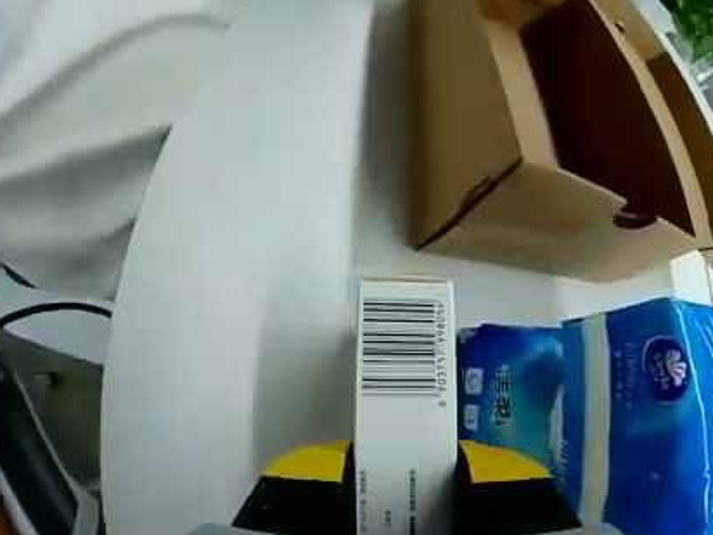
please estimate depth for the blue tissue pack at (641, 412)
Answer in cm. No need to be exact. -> 8cm
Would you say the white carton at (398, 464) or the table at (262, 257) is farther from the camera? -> the table
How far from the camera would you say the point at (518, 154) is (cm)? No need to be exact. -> 12cm
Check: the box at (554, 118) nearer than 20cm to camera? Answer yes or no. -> no
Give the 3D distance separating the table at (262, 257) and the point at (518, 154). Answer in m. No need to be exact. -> 0.12m
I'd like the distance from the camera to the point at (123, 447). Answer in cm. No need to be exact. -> 13cm
